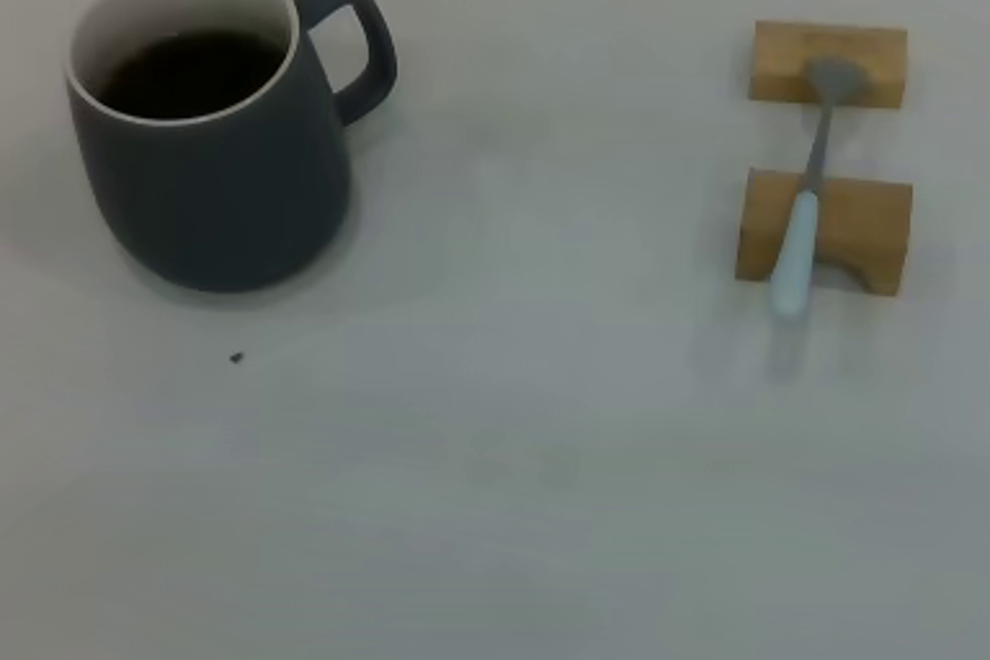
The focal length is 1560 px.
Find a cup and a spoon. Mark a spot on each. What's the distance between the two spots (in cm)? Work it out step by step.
Cup: at (217, 171), depth ≈ 53.6 cm
Spoon: at (803, 223), depth ≈ 55.6 cm
Difference across the image ≈ 20.3 cm
Depth difference = 55.6 − 53.6 = 2.0 cm
Straight-line distance = √(difference across the image² + depth difference²) = √(20.3² + 2.0²) = 20.4 cm
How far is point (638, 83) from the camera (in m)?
0.647
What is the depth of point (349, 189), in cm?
60.8
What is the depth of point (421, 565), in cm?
53.5
